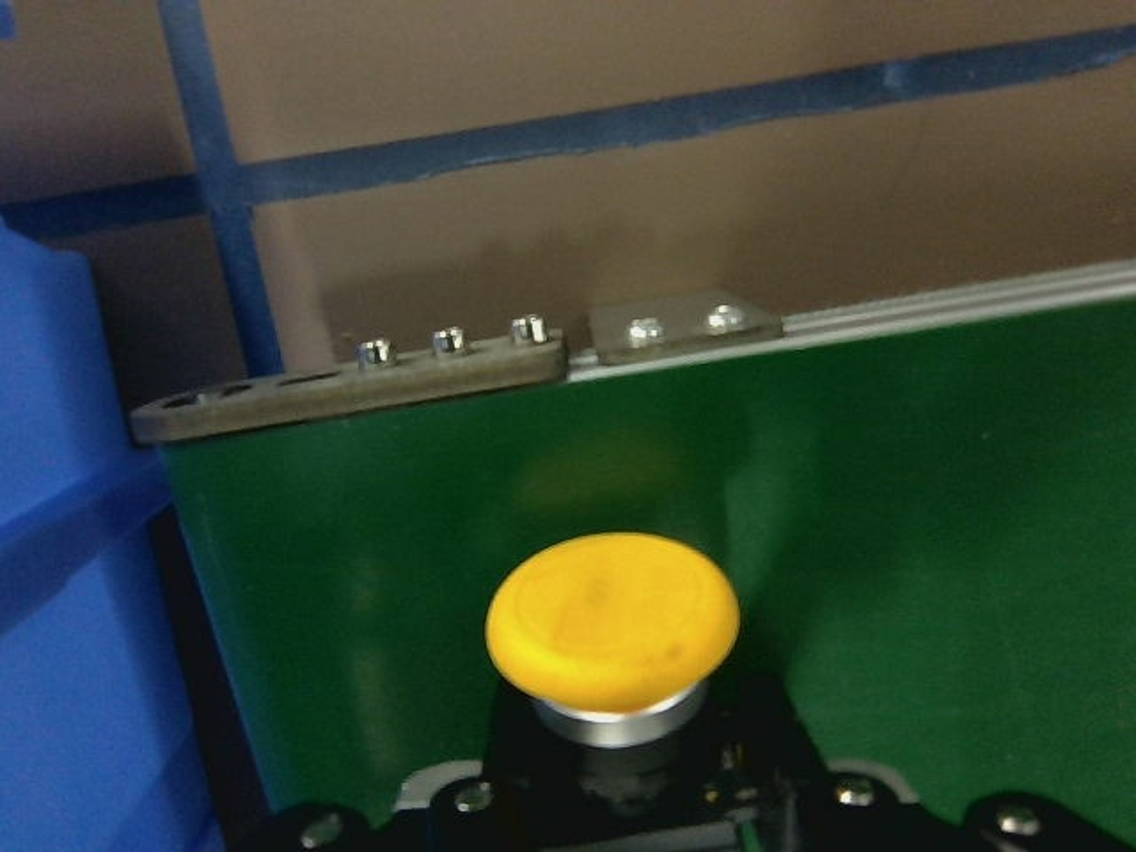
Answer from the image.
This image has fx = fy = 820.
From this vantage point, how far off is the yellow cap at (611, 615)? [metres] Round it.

0.14 m

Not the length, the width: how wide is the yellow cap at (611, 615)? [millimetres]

43 mm

